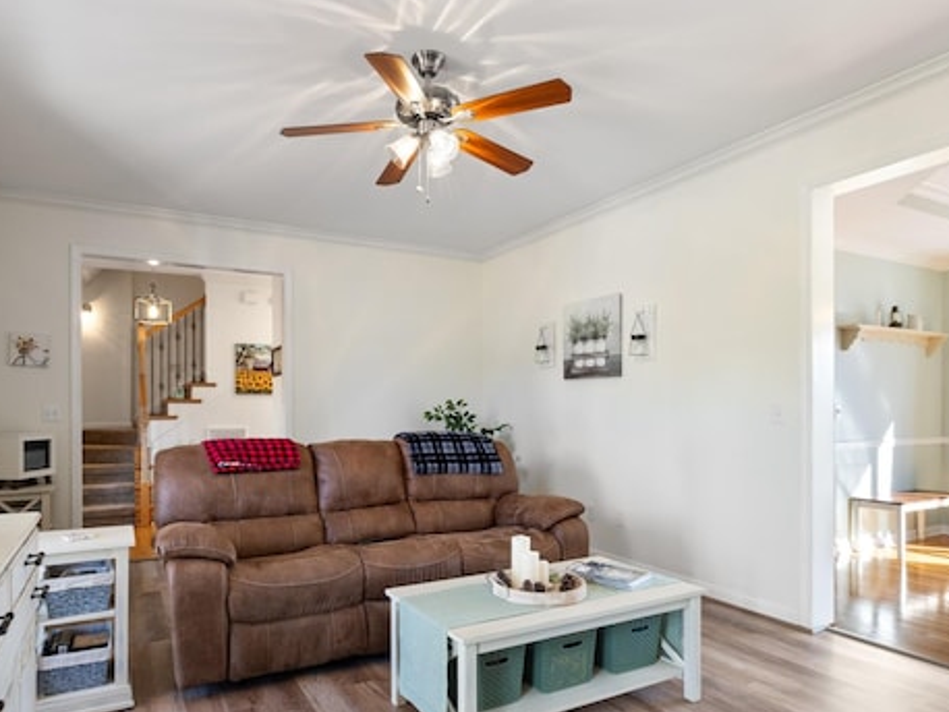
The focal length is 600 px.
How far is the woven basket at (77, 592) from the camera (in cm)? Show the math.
Edges: (42, 586), (113, 586)
Real span ~ 28.4 cm
Span in the image = 113 - 42 = 71 px
Depth = focal length * real span / span in the image = 600 * 28.4 / 71 = 240.0 cm
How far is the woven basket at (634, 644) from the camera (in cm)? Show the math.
Edges: (598, 644), (661, 644)
Real span ~ 25.2 cm
Span in the image = 661 - 598 = 63 px
Depth = focal length * real span / span in the image = 600 * 25.2 / 63 = 240.0 cm
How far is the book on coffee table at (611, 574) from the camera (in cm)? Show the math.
Edges: (574, 563), (647, 584)
Real span ~ 32.3 cm
Span in the image = sqrt((647 - 574)**2 + (584 - 563)**2) = 76 px
Depth = focal length * real span / span in the image = 600 * 32.3 / 76 = 255.0 cm
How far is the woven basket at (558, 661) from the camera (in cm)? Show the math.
Edges: (529, 661), (595, 661)
Real span ~ 25.1 cm
Span in the image = 595 - 529 = 66 px
Depth = focal length * real span / span in the image = 600 * 25.1 / 66 = 228.2 cm
